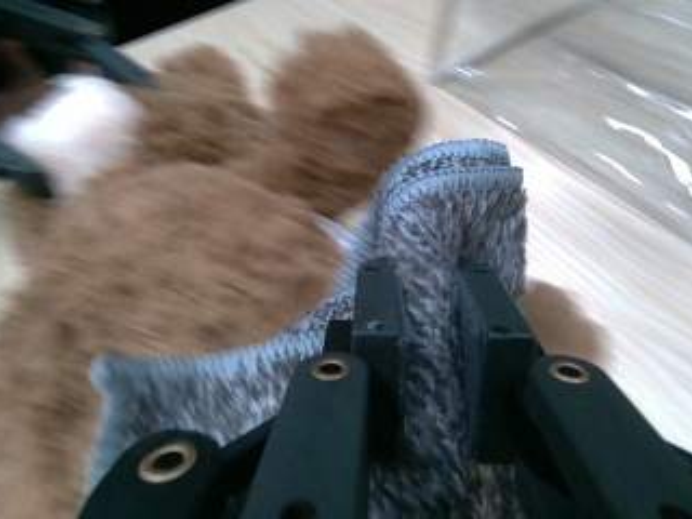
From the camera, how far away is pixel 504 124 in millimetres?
321

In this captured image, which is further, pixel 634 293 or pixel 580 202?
pixel 580 202

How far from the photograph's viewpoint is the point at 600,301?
0.22 m

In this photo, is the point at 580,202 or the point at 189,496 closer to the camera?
the point at 189,496

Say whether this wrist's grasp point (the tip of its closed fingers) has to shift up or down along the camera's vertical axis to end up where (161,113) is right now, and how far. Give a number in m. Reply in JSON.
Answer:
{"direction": "up", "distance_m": 0.072}

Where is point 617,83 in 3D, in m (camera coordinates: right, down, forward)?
(0.197, -0.128, 0.328)

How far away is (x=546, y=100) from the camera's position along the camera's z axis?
331 millimetres

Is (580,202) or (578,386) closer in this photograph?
(578,386)

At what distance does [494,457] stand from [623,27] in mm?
429

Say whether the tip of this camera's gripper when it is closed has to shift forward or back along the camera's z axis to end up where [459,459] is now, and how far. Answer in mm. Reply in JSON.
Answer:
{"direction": "back", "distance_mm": 32}

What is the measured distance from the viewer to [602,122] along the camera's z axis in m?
0.30

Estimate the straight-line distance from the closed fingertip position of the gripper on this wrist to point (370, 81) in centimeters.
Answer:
7.8

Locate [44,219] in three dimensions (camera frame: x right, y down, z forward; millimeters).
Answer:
(-127, -17, 206)

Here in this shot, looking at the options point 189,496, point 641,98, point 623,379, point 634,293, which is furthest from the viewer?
point 641,98

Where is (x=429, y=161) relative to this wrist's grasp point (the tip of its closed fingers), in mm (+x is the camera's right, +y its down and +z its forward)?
(4, -30, 1)

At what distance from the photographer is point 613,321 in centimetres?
21.4

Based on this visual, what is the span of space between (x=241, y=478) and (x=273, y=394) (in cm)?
3.2

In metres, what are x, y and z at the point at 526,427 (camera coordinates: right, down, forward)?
(0.026, 0.024, 0.067)

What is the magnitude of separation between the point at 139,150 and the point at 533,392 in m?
0.20

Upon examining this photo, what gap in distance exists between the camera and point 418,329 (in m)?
0.09

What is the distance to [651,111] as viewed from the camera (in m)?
0.30

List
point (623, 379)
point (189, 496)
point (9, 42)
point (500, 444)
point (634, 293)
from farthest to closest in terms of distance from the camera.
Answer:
point (9, 42) > point (634, 293) > point (623, 379) > point (500, 444) > point (189, 496)

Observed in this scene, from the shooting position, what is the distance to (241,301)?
15.5 cm

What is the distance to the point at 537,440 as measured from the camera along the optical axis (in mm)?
63

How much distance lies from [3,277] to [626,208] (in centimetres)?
38.2

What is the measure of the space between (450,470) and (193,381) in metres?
0.05

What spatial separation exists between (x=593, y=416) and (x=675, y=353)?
0.603 ft
